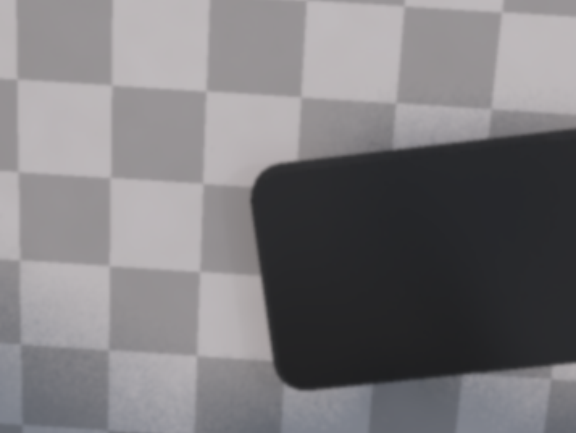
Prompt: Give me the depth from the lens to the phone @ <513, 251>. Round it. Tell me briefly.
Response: 28 centimeters or so.

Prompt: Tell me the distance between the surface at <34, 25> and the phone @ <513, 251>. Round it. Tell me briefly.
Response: Looks like 16 centimeters.

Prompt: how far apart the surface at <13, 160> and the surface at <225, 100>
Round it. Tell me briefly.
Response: Just about 7 centimeters.

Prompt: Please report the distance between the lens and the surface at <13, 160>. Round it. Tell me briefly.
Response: It's 28 centimeters away.

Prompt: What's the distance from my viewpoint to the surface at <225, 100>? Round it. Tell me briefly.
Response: Somewhere near 28 centimeters.

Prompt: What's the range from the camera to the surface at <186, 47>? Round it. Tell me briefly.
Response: The surface at <186, 47> sits about 27 centimeters away.

